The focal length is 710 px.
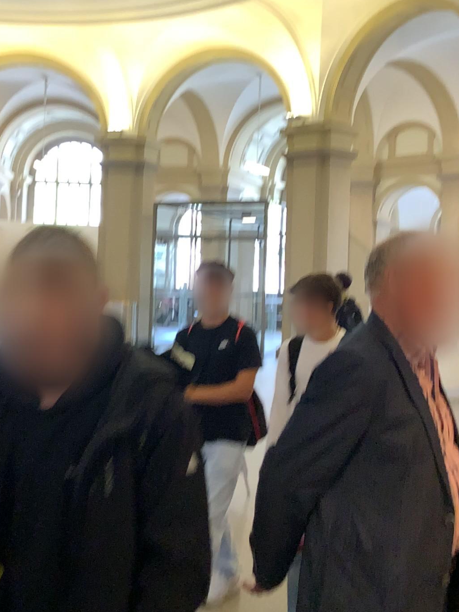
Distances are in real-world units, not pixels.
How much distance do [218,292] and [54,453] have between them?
2195mm

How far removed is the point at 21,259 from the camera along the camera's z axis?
48.5 inches

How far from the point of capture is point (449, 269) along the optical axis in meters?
1.73

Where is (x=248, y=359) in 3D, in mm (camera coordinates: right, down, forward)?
(94, 261, 3504)

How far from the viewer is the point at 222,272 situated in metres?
3.54

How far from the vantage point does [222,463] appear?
3528mm

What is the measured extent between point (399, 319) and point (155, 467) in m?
0.69

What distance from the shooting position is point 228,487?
360 cm

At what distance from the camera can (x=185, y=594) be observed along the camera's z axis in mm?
1350

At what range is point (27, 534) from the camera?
1.39 m

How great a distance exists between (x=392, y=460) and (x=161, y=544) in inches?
22.0

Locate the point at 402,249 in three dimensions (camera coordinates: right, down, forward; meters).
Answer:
(0.41, -0.14, 1.71)

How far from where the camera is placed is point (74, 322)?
1287mm

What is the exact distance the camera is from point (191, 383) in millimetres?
3471

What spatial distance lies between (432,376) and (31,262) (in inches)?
39.7

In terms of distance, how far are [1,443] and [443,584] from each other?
1009mm

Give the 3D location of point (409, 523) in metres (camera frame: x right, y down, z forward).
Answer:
(0.39, 0.48, 1.61)
